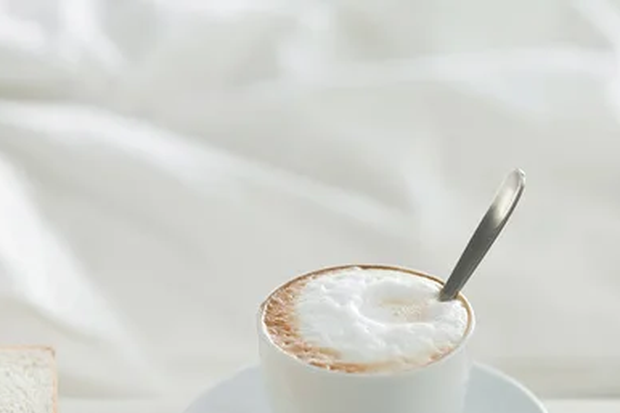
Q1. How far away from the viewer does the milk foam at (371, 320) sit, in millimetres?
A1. About 758 millimetres from the camera.

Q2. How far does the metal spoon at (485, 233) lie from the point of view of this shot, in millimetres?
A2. It's 791 millimetres away.

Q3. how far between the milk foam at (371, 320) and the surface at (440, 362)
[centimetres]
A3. Roughly 3.4 centimetres in a straight line.

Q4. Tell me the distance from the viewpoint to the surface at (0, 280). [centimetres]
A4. 105.7 centimetres or so.

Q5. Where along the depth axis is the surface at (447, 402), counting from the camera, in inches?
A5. It's 30.0 inches away.

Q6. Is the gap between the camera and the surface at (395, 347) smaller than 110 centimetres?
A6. yes

